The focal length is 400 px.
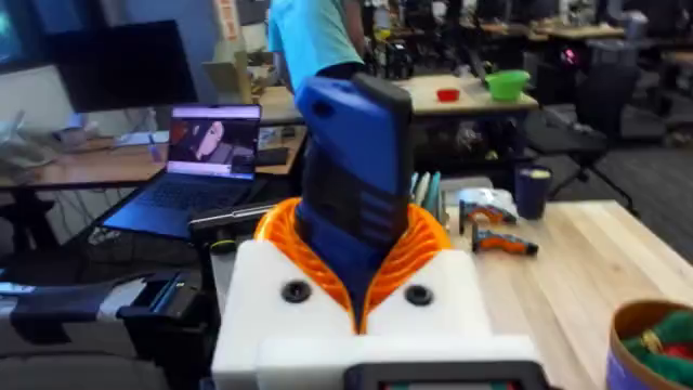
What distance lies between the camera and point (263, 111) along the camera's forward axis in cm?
240.6

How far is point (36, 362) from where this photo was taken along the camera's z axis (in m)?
0.383

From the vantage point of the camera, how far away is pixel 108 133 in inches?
91.80

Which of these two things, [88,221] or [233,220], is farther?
[88,221]

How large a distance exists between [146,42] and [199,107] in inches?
36.92

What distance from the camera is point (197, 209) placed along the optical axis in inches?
38.30

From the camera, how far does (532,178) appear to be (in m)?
0.819

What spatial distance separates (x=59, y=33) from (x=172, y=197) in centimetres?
131.7

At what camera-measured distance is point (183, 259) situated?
2.329 metres

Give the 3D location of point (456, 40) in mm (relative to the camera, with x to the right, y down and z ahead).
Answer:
(1425, -2011, 5369)

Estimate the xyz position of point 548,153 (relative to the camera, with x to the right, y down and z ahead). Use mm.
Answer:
(1402, -252, 2816)

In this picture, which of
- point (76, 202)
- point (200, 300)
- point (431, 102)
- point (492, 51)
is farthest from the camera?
point (492, 51)

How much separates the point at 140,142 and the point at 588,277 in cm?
192.2

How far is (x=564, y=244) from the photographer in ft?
2.508

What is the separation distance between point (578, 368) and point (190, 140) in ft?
3.452

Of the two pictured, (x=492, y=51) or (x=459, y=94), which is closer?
(x=459, y=94)

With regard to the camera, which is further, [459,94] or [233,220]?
[459,94]

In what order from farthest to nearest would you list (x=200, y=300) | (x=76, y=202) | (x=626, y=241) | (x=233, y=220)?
(x=76, y=202) > (x=626, y=241) > (x=200, y=300) > (x=233, y=220)

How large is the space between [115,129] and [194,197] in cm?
178.5

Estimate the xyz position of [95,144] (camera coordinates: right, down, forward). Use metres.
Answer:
(-1.252, -0.217, 1.939)

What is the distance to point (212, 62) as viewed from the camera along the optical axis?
8.142 feet

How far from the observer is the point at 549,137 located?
10.037ft

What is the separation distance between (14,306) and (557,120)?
15.446ft
